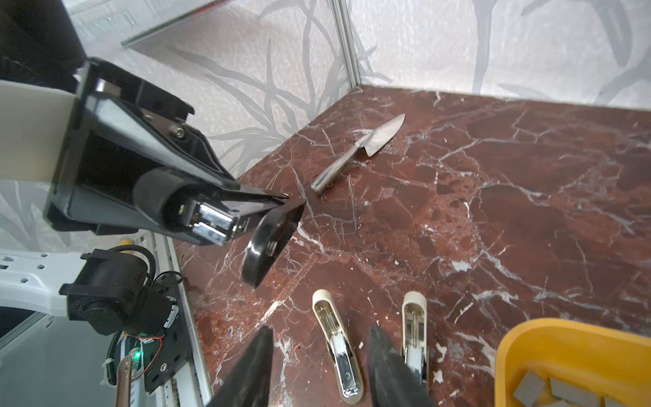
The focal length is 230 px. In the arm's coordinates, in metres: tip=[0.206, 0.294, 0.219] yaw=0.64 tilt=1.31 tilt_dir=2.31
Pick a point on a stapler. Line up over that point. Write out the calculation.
Stapler: pixel (347, 368)
Where the gripper would land: below the image
Gap right in the image ≈ -0.035 m
Gap up in the image ≈ 0.035 m
Image right, in the arm's axes = (cos(yaw), sin(yaw)) = (cos(0.64), sin(0.64)) = (0.802, 0.597)
Image up, in the arm's axes = (-sin(yaw), cos(yaw)) = (-0.597, 0.802)
Move = gap right · image right + gap up · image up = -0.035 · (0.802, 0.597) + 0.035 · (-0.597, 0.802) = (-0.049, 0.007) m
New position = tip + move = (0.206, 0.294) + (-0.049, 0.007) = (0.157, 0.301) m
Length of the move = √((-0.049)² + 0.007²) = 0.049 m
Lined up before the move (within 0.02 m)? 0.049 ≥ 0.02, so no
